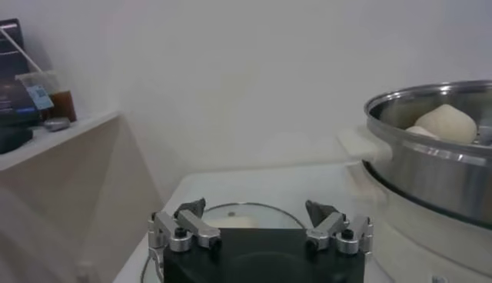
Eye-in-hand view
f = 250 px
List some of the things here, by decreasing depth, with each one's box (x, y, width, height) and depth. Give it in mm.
- black appliance: [0, 19, 40, 108], 638 mm
- small silver object: [44, 118, 26, 14], 546 mm
- white steamed bun: [406, 126, 33, 13], 379 mm
- white steamed bun: [415, 105, 62, 39], 359 mm
- white electric cooker: [114, 163, 378, 120], 278 mm
- metal steamer pot: [338, 81, 154, 148], 223 mm

